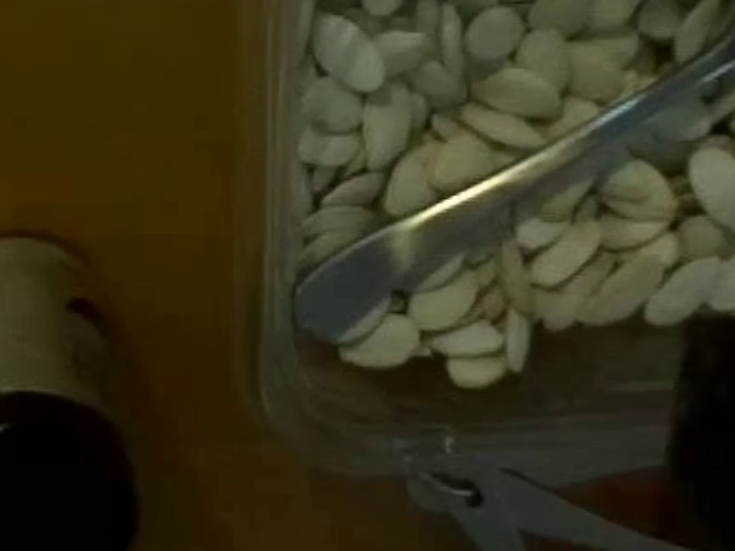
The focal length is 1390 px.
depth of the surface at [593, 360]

33.7 centimetres.

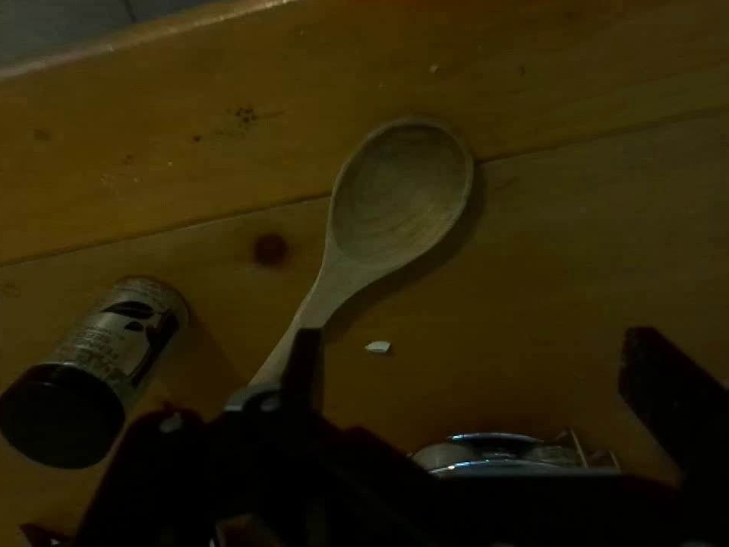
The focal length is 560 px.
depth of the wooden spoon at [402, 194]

25.2 centimetres.

